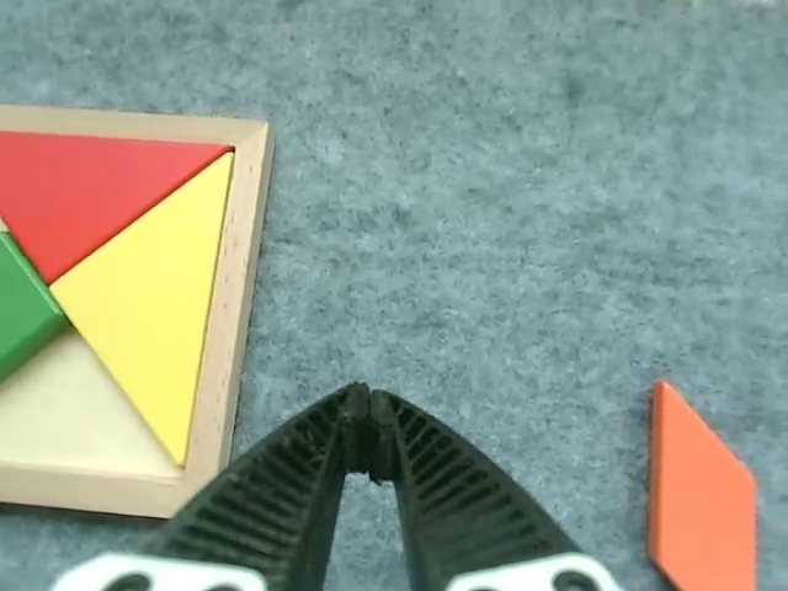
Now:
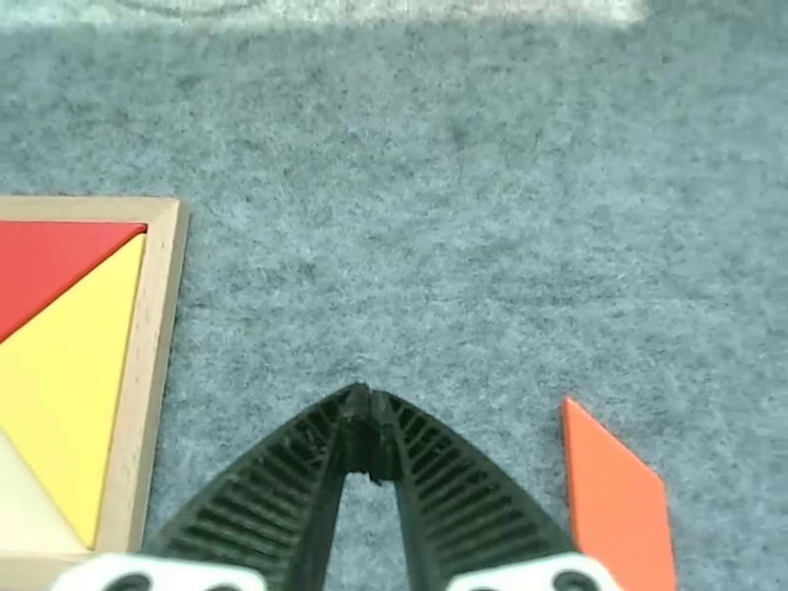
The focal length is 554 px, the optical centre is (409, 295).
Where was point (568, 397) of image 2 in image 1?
[662, 379]
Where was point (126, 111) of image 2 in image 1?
[224, 27]
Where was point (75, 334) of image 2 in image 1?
[162, 255]
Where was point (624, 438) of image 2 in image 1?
[716, 430]
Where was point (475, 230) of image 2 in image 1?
[581, 195]
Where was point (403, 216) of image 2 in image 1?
[506, 171]
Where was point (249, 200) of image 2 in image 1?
[345, 136]
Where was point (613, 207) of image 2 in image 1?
[731, 188]
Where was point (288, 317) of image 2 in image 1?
[377, 263]
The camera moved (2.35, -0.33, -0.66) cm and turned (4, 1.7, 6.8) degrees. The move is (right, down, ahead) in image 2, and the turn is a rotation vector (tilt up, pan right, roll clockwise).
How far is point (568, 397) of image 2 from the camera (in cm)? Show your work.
Match in image 1: (662, 379)
Lens distortion: small
Without the rotation = (662, 379) rotated by (-4, -1.7, -6.8) degrees = (655, 388)
Parallax in x = 655 - 568 = 87 px
Pixels from centre = 655 - 409 = 246 px
Depth = (focal length · move right - pixels from centre · move ahead) / parallax = (554 · 2.35 - 246 · (-0.66)) / 87 = (1301.9 - (-162.36)) / 87 = 1464.26 / 87 = 16.8 cm
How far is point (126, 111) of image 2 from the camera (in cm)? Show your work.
Match in image 1: (224, 27)
Lens distortion: small
Without the rotation = (224, 27) rotated by (-4, -1.7, -6.8) degrees = (184, 94)
Parallax in x = 184 - 126 = 58 px
Pixels from centre = 184 - 409 = -225 px
Depth = (focal length · move right - pixels from centre · move ahead) / parallax = (554 · 2.35 - (-225) · (-0.66)) / 58 = (1301.9 - 148.5) / 58 = 1153.4 / 58 = 19.9 cm
